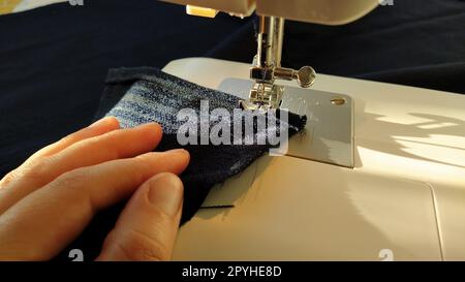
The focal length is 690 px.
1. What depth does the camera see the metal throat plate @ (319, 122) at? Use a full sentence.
The range from the camera to the metal throat plate @ (319, 122) is 0.409 m.
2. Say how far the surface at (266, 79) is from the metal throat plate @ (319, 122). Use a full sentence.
distance from the surface at (266, 79) to the metal throat plate @ (319, 122) is roughly 0.045 m
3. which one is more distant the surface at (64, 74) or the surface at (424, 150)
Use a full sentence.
Of the pair the surface at (64, 74) and the surface at (424, 150), the one farther out is the surface at (64, 74).
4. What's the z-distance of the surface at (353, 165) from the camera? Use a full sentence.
The z-distance from the camera to the surface at (353, 165) is 0.377 m.
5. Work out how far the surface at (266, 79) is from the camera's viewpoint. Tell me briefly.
The depth at the surface at (266, 79) is 0.390 m.
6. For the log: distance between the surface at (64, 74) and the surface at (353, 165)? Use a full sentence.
The distance separating the surface at (64, 74) and the surface at (353, 165) is roughly 0.219 m.
